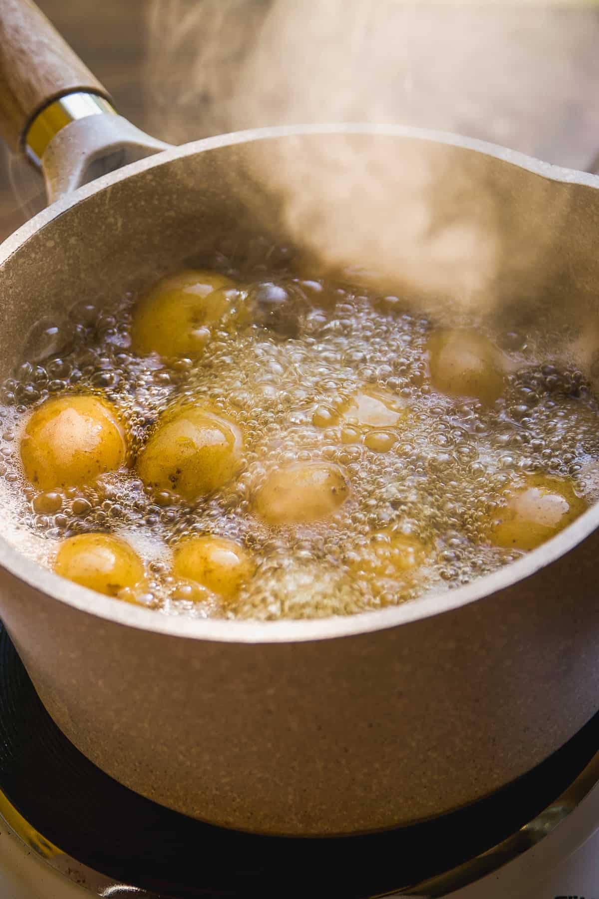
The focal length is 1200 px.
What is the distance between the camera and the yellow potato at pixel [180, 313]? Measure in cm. The camera is 39.0 cm from the yellow potato at pixel [180, 313].
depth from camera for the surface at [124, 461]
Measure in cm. Its depth is about 35.6 cm.
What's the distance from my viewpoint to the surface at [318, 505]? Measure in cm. Its depth is about 33.4 cm.
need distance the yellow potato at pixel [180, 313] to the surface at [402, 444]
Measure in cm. My estimate is 8.8 cm.
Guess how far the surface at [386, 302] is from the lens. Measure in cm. Looks like 40.5 cm.
